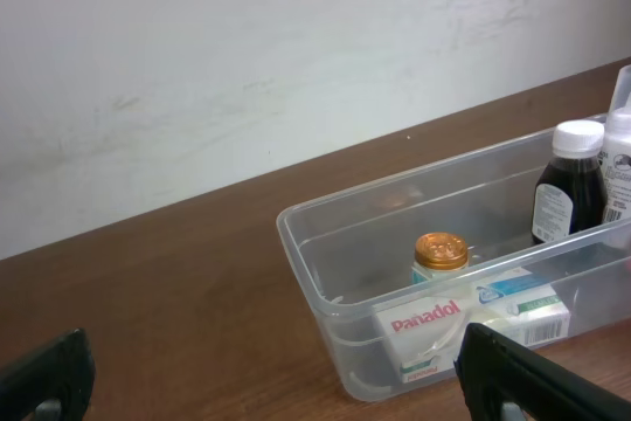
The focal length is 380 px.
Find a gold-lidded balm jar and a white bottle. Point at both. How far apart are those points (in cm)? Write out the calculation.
Gold-lidded balm jar: pixel (439, 246), depth ≈ 29.6 cm
White bottle: pixel (626, 144), depth ≈ 27.6 cm
Difference across the image ≈ 15.0 cm
Depth difference = 29.6 - 27.6 = 2.0 cm
Straight-line distance = √(difference across the image² + depth difference²) = √(15.0² + 2.0²) = 15.1 cm
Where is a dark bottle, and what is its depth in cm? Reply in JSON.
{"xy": [570, 187], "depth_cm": 29.3}
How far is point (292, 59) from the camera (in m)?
0.577
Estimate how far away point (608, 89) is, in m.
0.648
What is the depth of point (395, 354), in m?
0.221
